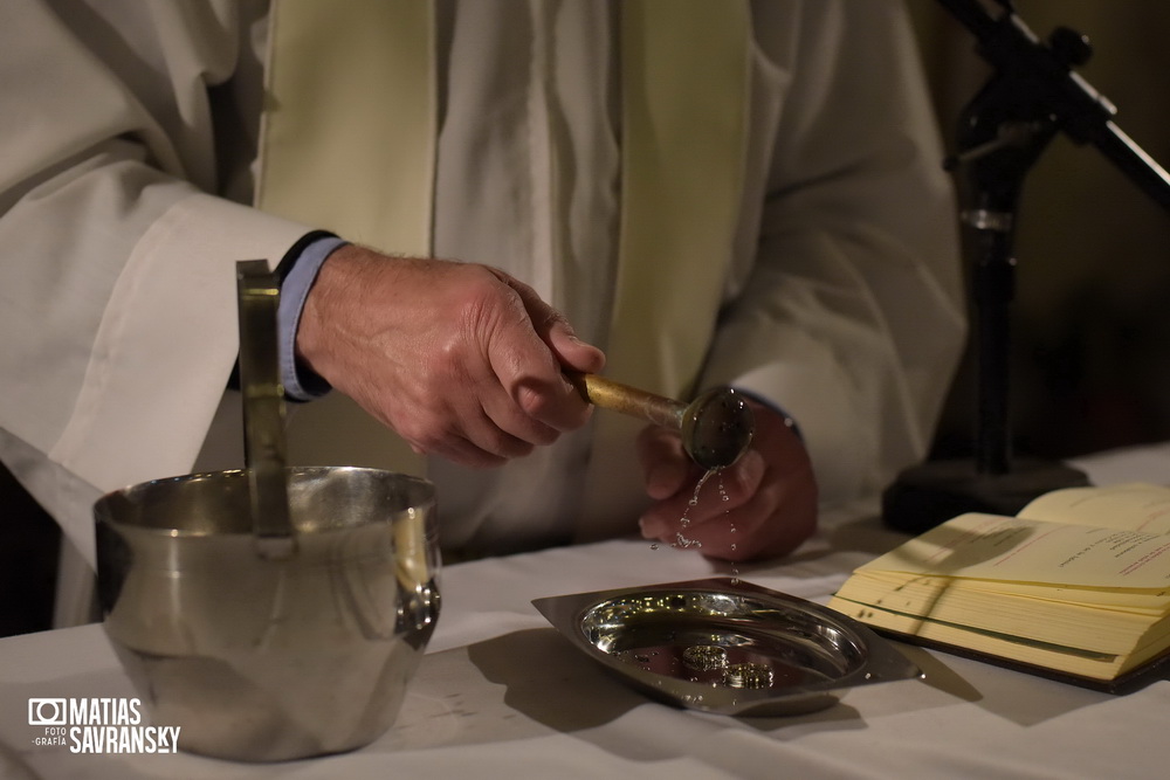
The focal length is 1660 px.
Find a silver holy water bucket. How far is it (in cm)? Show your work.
Position in the image: (270, 589)
Edges: (242, 263), (284, 758)
Size in the image = sqrt((284 - 242)^2 + (758 - 263)^2) = 497 px
Actual size: about 20.1 cm
Depth = focal length * actual size / size in the image = 1660 * 20.1 / 497 = 67.1 cm
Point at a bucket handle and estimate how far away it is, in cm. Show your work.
Position in the image: (263, 409)
Edges: (252, 260), (277, 559)
Size in the image = sqrt((277 - 252)^2 + (559 - 260)^2) = 300 px
Actual size: about 11.9 cm
Depth = focal length * actual size / size in the image = 1660 * 11.9 / 300 = 65.8 cm
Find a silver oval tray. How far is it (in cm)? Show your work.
Position in the image: (725, 644)
Edges: (532, 602), (919, 672)
Size in the image = sqrt((919 - 532)^2 + (672 - 602)^2) = 393 px
Actual size: about 19.3 cm
Depth = focal length * actual size / size in the image = 1660 * 19.3 / 393 = 81.5 cm
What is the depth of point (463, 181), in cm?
108.5
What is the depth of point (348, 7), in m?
1.07
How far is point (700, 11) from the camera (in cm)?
120.0
